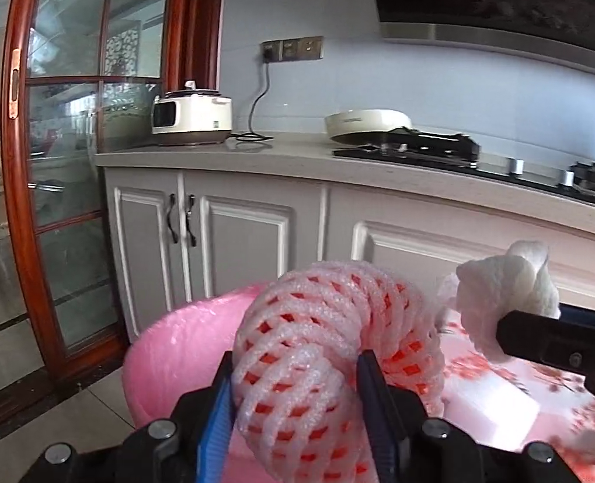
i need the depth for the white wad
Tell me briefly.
From the lens, the white wad is about 0.123 meters away.

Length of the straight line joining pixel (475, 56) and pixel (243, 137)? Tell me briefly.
Pixel (475, 56) and pixel (243, 137) sit about 0.851 meters from each other.

